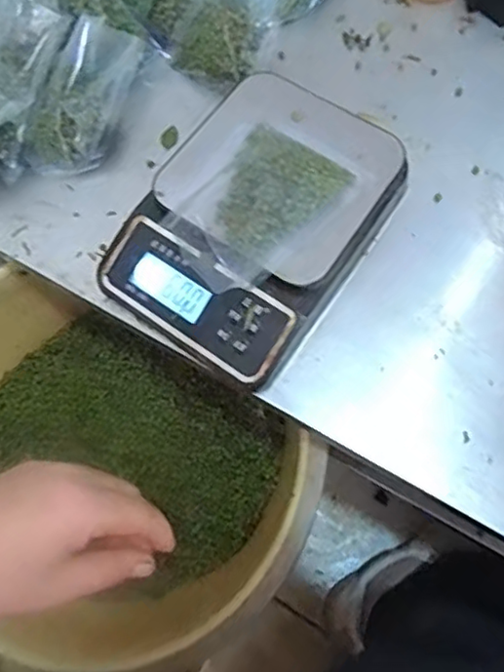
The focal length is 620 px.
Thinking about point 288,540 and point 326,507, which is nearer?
point 288,540

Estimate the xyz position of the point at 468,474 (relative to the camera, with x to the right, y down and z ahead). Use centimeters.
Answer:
(14.3, 8.9, 42.1)

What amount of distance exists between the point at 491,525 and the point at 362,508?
0.446 metres

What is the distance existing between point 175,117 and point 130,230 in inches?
5.35

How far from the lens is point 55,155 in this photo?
0.502 m

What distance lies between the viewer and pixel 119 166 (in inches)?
20.26

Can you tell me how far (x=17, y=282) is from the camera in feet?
1.981

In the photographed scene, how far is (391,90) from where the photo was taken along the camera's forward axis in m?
0.523

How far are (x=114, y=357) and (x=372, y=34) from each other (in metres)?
0.405

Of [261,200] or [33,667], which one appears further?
[33,667]

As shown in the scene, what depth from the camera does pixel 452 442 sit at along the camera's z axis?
1.410ft

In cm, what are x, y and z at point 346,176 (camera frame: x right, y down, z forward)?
(6.6, -11.2, 42.5)

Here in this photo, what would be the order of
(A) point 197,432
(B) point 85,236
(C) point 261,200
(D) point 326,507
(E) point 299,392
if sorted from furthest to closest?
1. (D) point 326,507
2. (A) point 197,432
3. (B) point 85,236
4. (E) point 299,392
5. (C) point 261,200

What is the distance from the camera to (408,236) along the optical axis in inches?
18.52

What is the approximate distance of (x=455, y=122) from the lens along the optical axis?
0.510 meters

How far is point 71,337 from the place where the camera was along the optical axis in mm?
680

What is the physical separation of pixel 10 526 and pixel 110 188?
0.265 m

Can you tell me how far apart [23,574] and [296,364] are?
0.207 m

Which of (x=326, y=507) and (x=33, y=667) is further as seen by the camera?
(x=326, y=507)

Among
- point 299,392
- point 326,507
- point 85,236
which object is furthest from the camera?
point 326,507

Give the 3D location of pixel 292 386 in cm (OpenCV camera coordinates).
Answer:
(2.9, 3.4, 45.1)

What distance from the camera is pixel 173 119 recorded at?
0.531 meters

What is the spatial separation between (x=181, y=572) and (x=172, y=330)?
27.0 cm
